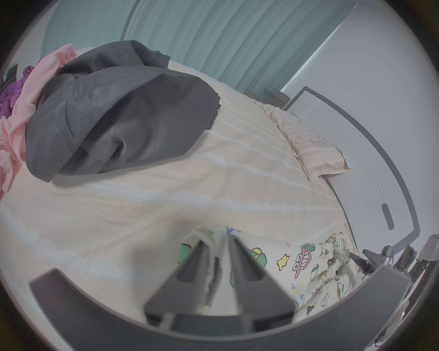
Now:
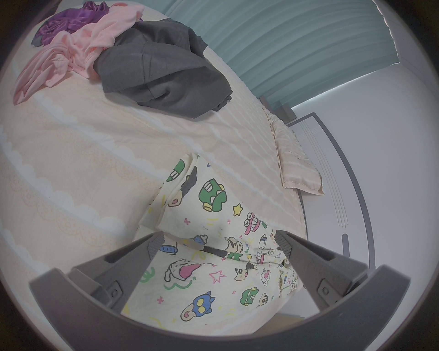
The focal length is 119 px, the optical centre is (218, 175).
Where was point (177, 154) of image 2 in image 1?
[177, 229]
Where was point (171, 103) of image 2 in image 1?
[138, 153]
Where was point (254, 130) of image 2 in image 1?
[258, 131]
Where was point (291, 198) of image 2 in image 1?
[320, 187]
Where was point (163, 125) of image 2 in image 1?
[140, 190]
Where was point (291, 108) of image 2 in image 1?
[281, 91]
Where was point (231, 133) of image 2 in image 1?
[238, 150]
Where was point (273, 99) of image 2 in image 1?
[260, 88]
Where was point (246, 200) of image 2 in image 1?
[286, 231]
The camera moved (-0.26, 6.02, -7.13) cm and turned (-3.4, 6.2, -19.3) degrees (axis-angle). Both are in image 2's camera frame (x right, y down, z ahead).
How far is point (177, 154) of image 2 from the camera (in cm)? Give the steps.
In image 1: (177, 229)
Lens distortion: too large to triangulate
Depth by eye ≈ 17.1 cm
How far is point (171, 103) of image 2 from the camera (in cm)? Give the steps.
In image 1: (138, 153)
Lens distortion: too large to triangulate
Depth by eye ≈ 16.4 cm
